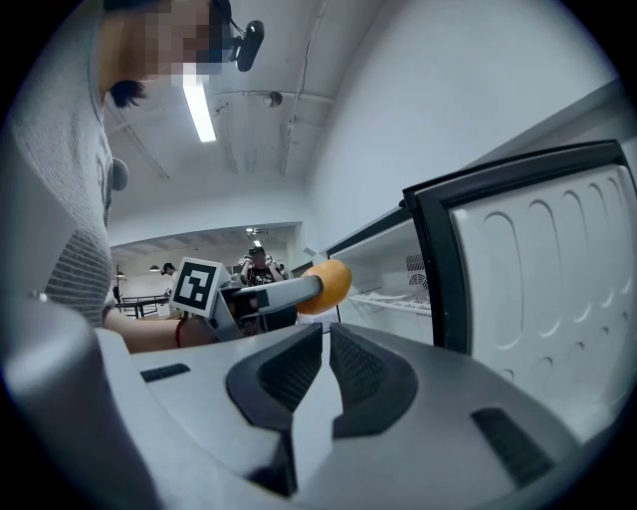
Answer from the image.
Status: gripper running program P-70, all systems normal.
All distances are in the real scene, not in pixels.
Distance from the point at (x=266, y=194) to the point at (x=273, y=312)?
Roughly 267 centimeters in a straight line.
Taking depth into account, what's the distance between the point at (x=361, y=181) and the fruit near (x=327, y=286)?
~122 centimeters
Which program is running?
The gripper is running program P-70.
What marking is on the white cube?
It has a black-and-white square marker pattern on it.
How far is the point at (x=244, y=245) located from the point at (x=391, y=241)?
It comes to 421 centimeters.
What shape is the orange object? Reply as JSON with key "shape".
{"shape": "round"}
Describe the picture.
A wide-angle gripper view shows a person using another gripper to hold a round orange object near an open fridge-like compartment in a white room.
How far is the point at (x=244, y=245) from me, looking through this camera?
About 388 centimeters from the camera.
